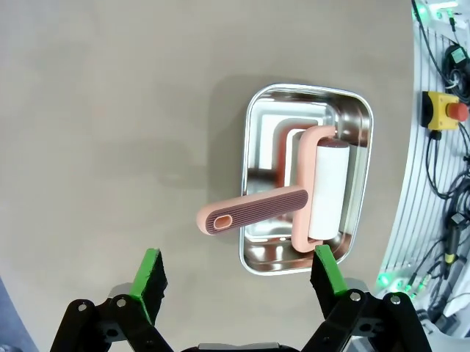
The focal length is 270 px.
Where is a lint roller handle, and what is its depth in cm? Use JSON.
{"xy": [244, 210], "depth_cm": 20.8}
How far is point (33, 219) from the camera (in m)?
0.257
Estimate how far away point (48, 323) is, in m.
0.301
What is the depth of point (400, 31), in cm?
26.3
